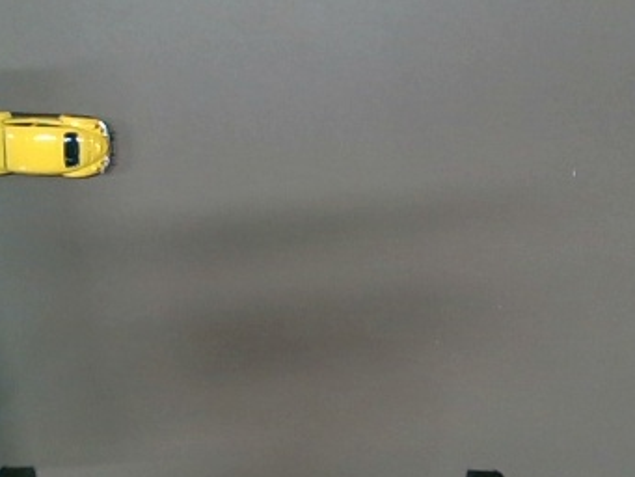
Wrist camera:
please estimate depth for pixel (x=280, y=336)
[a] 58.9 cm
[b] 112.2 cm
[a] 58.9 cm
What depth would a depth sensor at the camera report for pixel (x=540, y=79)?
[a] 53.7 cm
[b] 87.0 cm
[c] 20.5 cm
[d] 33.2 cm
[a] 53.7 cm
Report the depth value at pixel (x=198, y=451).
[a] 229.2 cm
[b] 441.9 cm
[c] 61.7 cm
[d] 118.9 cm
[c] 61.7 cm
